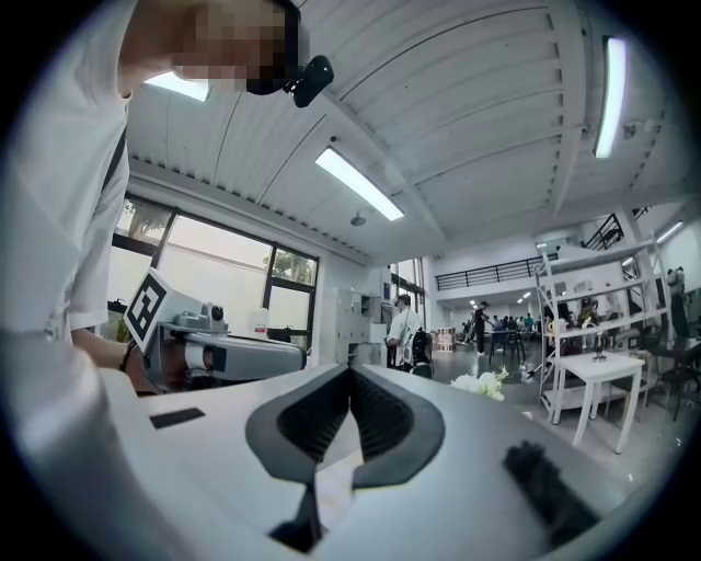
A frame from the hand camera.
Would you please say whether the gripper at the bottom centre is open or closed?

Closed, with the tips touching

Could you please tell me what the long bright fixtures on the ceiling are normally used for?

Lighting the room

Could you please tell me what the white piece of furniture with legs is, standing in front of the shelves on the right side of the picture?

It is a small white table.

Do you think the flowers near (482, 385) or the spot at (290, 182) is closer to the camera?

flowers near (482, 385)

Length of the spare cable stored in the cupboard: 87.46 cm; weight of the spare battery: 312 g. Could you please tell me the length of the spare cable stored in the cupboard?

The spare cable is 87.46 cm long.

